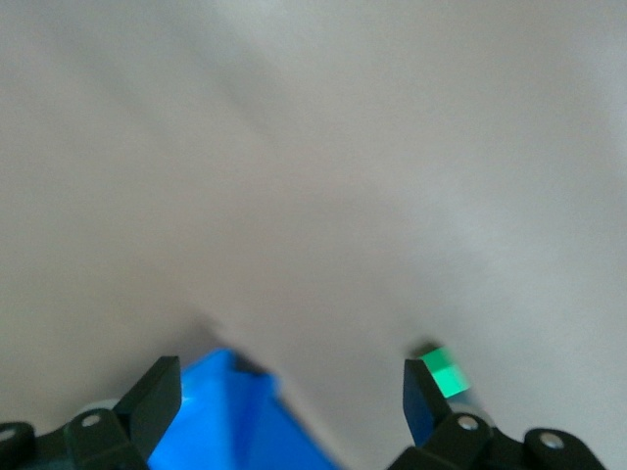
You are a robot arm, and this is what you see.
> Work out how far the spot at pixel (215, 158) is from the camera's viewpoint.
approximately 14.7 inches
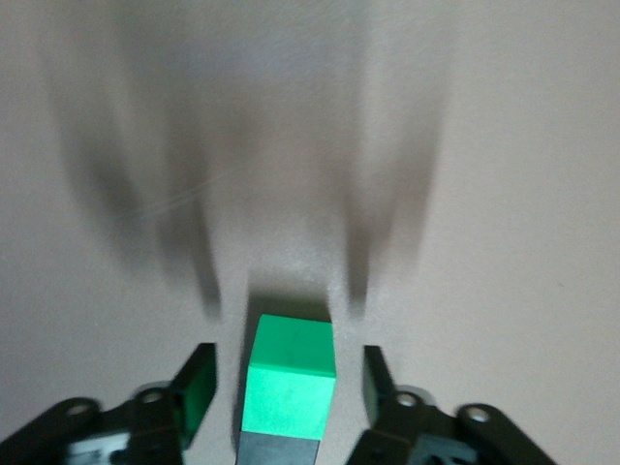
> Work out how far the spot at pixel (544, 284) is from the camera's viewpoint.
approximately 6.7 inches
